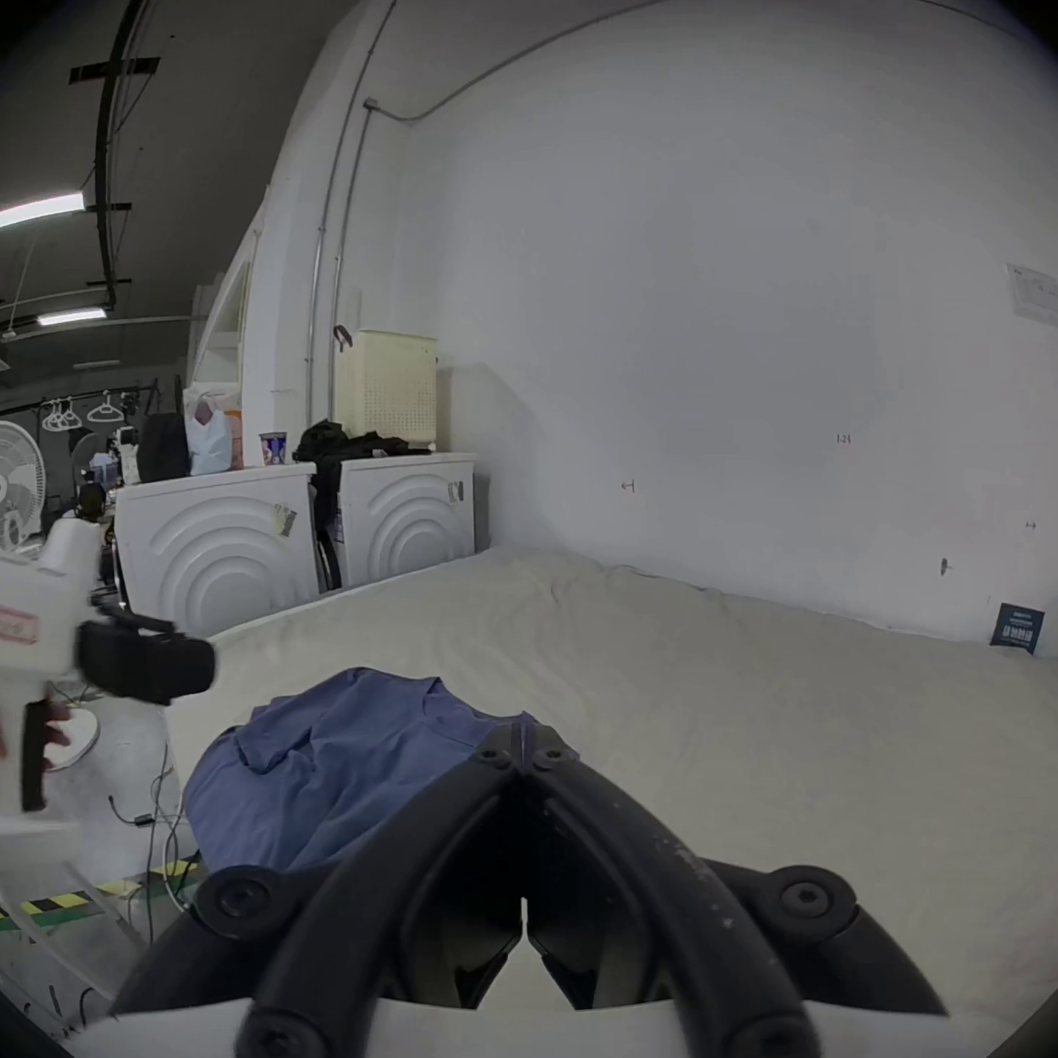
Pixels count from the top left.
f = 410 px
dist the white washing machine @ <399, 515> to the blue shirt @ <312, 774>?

I'd say 100.2 cm.

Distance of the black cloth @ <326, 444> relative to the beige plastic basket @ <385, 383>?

Just about 34.6 cm.

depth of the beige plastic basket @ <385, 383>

It's roughly 142.1 cm from the lens.

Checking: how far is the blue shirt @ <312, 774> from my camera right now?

Maybe 39.1 cm.

